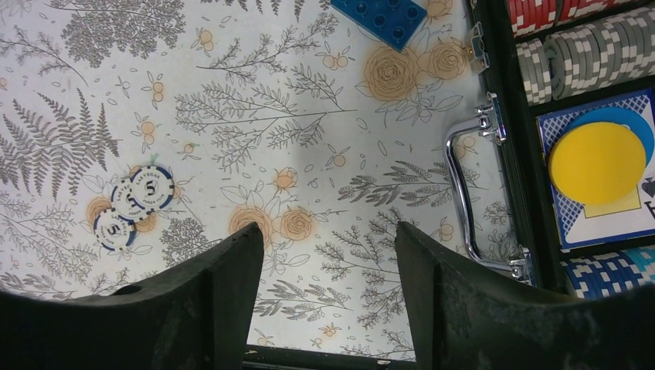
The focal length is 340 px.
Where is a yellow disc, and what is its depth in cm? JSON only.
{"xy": [596, 165], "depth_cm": 20.0}
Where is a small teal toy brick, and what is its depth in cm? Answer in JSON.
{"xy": [389, 18], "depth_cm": 23.7}
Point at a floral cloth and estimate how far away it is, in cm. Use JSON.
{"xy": [244, 92], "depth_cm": 27.3}
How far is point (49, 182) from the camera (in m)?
0.319
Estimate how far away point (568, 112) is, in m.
0.207
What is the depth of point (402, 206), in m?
0.263
